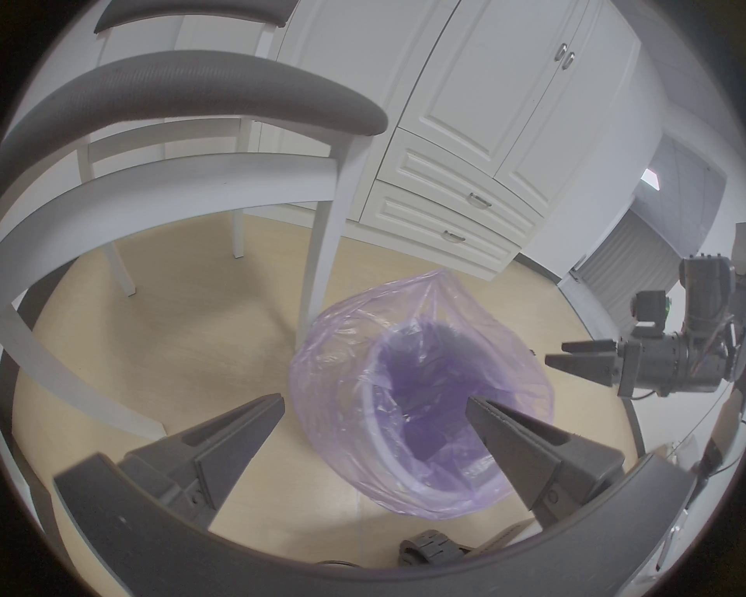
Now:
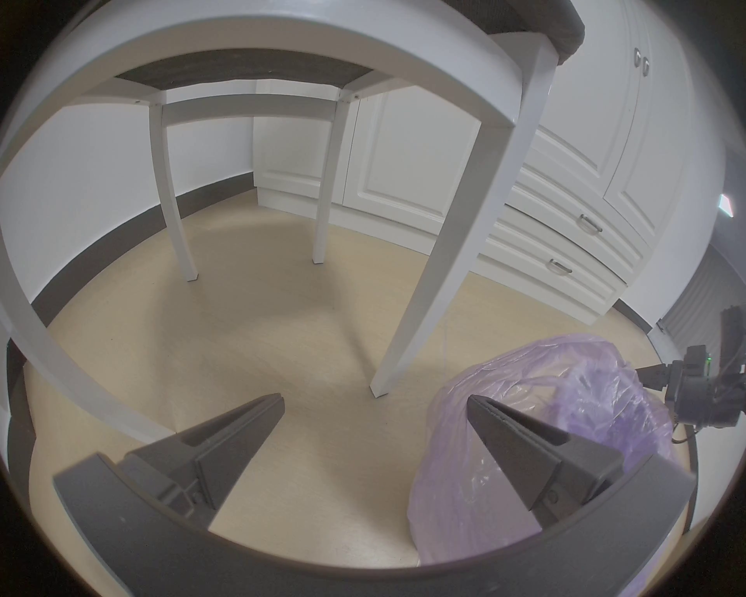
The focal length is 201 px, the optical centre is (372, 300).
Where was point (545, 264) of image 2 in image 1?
[440, 235]
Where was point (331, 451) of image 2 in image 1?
hidden
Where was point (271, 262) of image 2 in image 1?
[197, 264]
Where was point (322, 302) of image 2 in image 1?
[247, 292]
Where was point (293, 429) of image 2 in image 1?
[245, 393]
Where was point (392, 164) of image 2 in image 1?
hidden
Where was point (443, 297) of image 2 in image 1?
[317, 287]
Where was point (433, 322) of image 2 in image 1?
[317, 301]
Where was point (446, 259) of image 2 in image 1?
[312, 268]
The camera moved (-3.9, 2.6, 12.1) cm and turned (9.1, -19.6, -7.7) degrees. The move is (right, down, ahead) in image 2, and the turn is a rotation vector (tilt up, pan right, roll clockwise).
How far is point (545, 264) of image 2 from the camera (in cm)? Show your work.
Same point in image 1: (440, 235)
Lens distortion: too large to triangulate
Estimated depth ≈ 56.6 cm
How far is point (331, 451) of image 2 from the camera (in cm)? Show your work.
Same point in image 1: hidden, so can't triangulate
Estimated depth ≈ 23.0 cm
